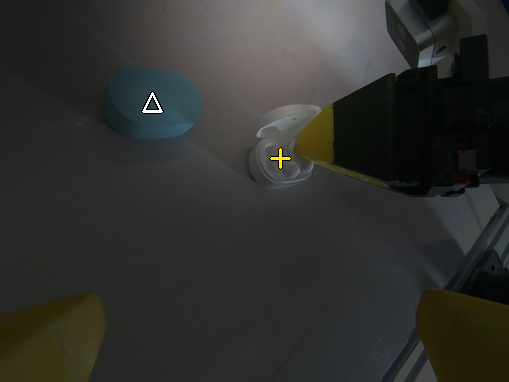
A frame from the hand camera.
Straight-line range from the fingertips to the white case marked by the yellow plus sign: 6.4 inches.
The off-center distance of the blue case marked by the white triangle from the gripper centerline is 2.5 inches left.
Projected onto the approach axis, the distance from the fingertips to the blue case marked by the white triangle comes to 4.7 inches.
